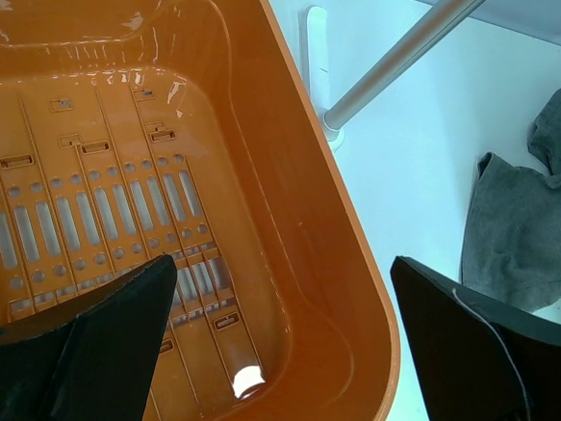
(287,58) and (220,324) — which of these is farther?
(220,324)

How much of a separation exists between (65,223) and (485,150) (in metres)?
0.58

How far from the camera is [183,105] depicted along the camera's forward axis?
40.1 cm

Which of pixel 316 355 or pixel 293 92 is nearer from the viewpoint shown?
pixel 293 92

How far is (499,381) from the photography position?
74mm

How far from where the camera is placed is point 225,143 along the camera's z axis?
1.321 feet

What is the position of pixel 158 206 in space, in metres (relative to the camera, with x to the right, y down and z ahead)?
(-0.118, -0.004, 0.366)

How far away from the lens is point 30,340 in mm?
68

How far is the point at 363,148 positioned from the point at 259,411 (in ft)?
1.10

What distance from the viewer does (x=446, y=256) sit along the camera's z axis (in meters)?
0.49

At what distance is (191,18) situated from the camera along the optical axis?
33.8cm

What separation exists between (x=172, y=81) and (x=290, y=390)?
0.33 meters

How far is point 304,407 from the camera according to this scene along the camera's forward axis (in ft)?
0.92

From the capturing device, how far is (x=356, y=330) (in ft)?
0.90

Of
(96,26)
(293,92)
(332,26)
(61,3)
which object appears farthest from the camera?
(332,26)

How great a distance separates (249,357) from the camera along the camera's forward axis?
355 millimetres

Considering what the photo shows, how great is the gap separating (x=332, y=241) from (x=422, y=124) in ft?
1.15

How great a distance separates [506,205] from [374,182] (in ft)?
0.76

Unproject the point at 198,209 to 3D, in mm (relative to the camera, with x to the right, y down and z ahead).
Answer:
(-82, -1, 378)

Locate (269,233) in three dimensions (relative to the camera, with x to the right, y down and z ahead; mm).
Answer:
(-10, 23, 374)

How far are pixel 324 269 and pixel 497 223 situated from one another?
371mm

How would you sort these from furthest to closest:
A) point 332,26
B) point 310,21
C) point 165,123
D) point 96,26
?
1. point 332,26
2. point 310,21
3. point 165,123
4. point 96,26

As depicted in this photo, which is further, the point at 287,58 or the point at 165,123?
the point at 165,123
